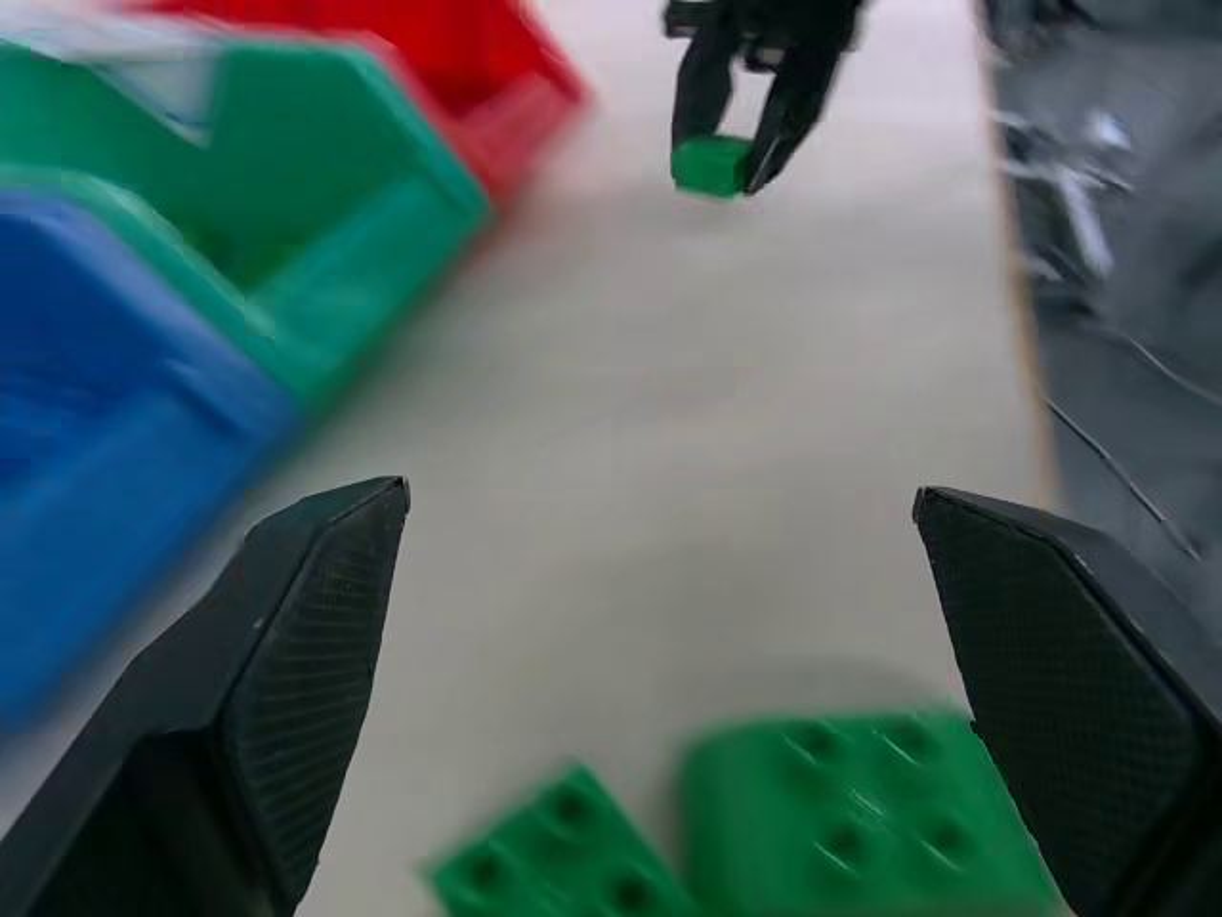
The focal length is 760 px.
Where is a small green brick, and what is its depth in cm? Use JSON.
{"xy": [711, 163], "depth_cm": 29.8}
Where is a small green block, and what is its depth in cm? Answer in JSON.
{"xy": [871, 816], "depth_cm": 12.6}
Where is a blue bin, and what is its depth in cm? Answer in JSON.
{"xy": [138, 421], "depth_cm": 16.9}
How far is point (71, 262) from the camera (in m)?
0.173
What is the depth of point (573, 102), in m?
0.345
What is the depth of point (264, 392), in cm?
18.4
